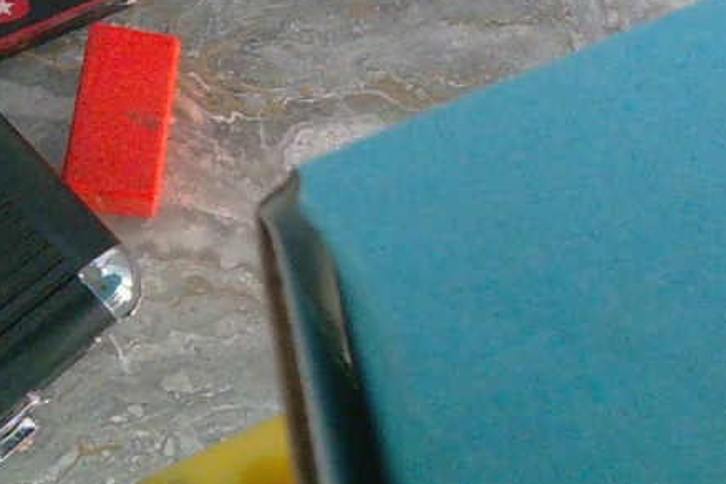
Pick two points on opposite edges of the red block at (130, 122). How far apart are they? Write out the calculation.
Real size ≈ 3.0 cm
Edge pixels: (73, 113), (169, 129)
Apparent size = √((169 − 73)² + (129 − 113)²) = 97 px
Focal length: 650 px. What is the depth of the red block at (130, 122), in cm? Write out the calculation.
Depth = focal length × real size ÷ apparent size = 650 × 3.0 ÷ 97 = 20.1 cm
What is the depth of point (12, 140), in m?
0.171
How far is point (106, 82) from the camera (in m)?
0.216
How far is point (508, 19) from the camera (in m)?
0.328
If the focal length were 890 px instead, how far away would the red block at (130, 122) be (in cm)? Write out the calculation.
Depth = focal length × real size ÷ apparent size = 890 × 3.0 ÷ 97 = 27.5 cm
